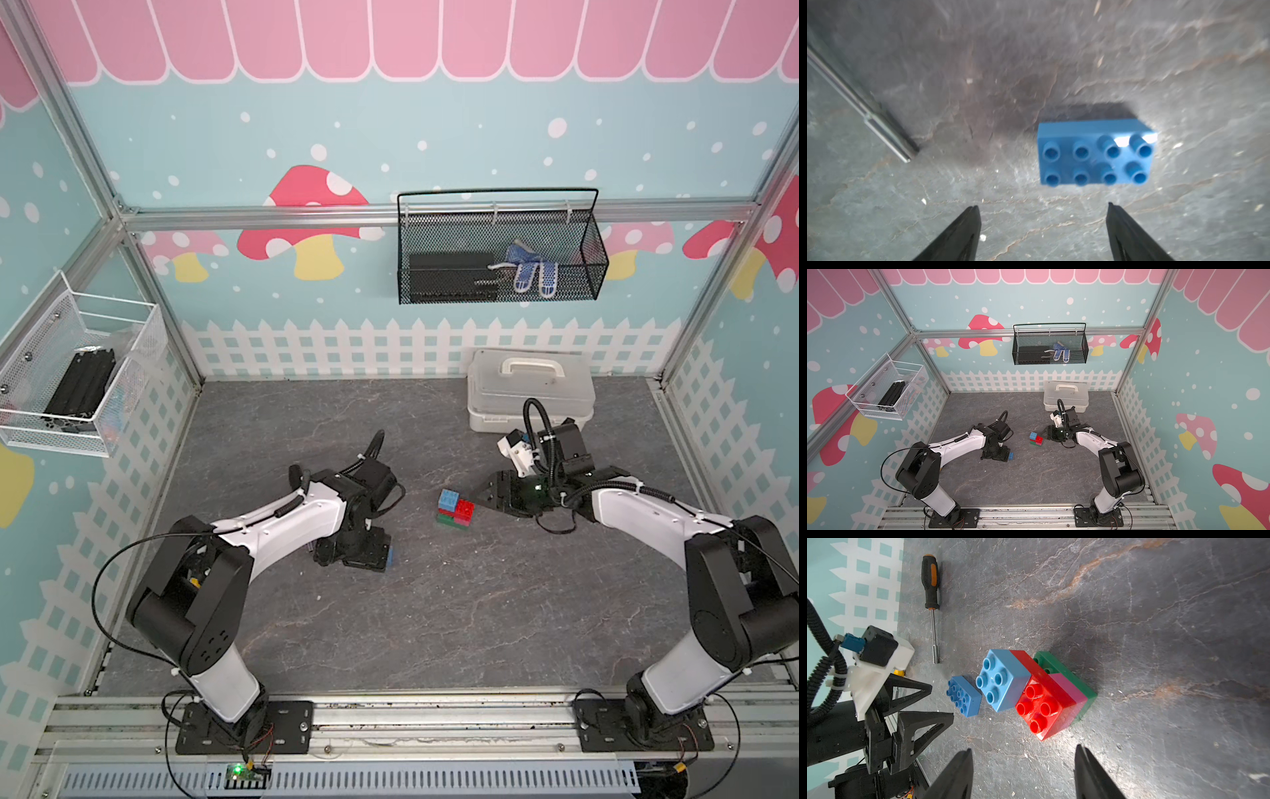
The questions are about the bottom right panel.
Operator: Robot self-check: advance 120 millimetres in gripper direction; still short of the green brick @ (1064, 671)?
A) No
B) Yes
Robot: A
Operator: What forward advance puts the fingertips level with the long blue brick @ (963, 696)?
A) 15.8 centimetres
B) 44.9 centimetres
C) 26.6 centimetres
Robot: A
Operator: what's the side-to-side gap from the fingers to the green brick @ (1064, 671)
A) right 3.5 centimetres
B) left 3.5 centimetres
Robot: A
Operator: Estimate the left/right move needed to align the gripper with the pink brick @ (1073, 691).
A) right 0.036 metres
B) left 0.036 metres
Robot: A
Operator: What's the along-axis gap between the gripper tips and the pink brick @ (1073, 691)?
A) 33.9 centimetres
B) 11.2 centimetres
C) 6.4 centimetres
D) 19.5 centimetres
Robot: C
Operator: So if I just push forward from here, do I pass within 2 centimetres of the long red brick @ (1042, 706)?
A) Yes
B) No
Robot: A
